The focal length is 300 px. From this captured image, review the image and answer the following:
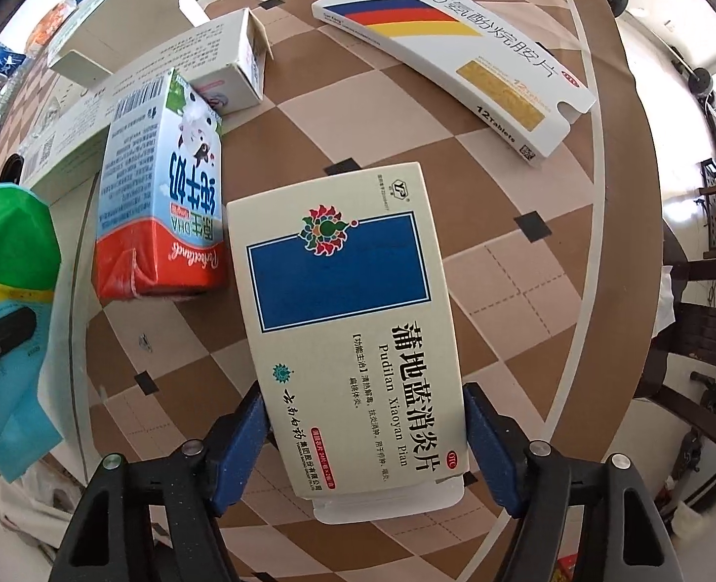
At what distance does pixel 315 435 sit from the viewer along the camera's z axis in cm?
9.9

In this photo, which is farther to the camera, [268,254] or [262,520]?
[262,520]

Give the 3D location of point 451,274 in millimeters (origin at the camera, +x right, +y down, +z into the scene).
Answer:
(42, -8, 132)

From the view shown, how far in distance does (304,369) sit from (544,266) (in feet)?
0.389

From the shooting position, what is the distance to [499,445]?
0.072 m

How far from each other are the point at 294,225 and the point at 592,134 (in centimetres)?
17.7

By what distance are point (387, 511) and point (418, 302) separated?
9.4 centimetres

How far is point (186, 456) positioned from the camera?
6.6 centimetres

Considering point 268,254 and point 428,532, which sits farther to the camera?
point 428,532

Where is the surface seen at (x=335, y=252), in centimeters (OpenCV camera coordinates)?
(-0.7, -1.2, 9.7)

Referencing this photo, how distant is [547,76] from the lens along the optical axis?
0.106 m

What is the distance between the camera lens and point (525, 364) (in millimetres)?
129

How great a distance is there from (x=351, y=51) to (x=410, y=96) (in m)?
0.047

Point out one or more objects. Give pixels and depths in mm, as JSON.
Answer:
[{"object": "pill box", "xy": [353, 316], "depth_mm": 97}]

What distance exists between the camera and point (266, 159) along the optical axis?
137 mm

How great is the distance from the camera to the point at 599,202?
12.3 centimetres

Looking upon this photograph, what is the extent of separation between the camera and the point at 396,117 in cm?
13.2
